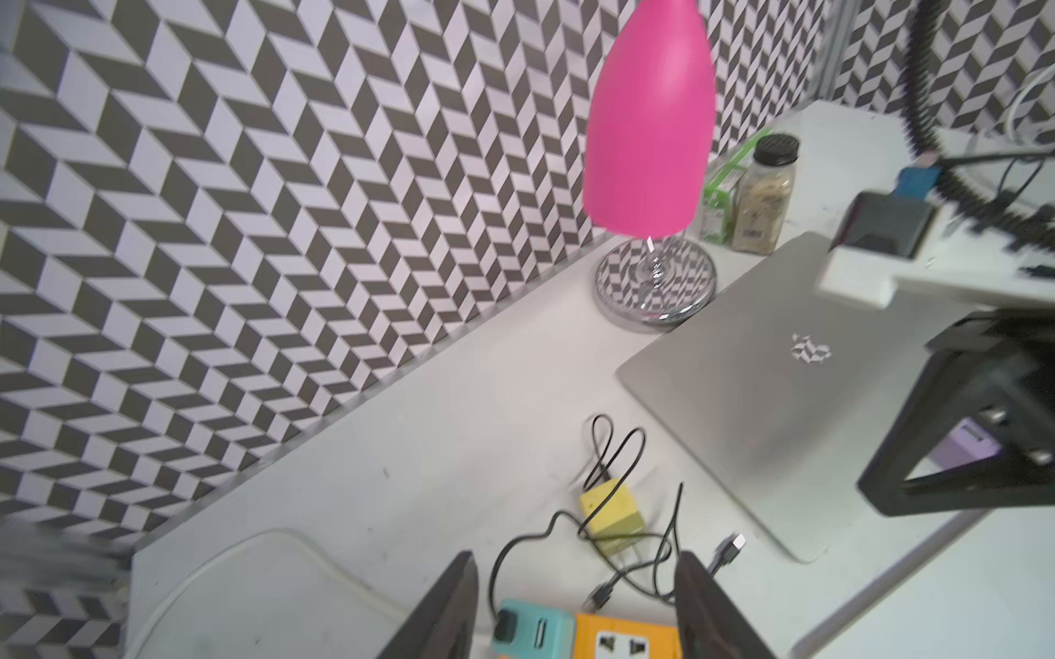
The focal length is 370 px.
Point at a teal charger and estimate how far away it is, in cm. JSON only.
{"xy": [533, 630], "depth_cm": 22.0}
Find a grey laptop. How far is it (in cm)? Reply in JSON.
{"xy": [778, 380], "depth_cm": 32.7}
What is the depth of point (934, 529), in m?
0.26
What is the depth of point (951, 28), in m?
0.54
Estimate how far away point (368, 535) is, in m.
0.34
